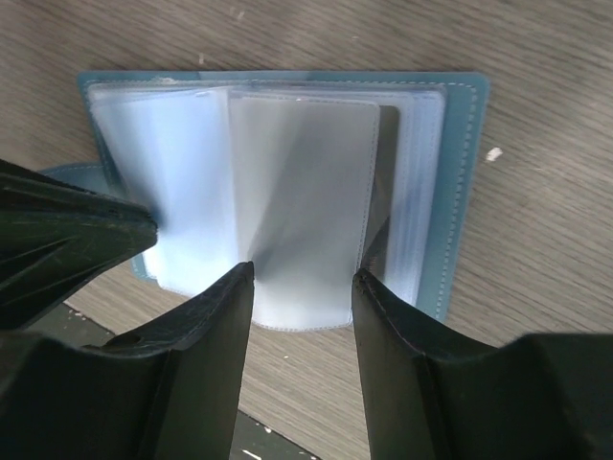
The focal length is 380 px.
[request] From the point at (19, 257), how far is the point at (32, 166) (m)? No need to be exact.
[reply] The distance is about 0.09m.
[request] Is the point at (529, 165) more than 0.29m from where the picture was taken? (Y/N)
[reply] N
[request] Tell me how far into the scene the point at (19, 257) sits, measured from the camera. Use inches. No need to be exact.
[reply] Its depth is about 5in.
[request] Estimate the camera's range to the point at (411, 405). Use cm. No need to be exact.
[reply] Estimated at 6cm.
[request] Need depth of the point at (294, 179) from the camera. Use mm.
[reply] That's 142mm.
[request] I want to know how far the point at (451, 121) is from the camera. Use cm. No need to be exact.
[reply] Looks like 12cm.
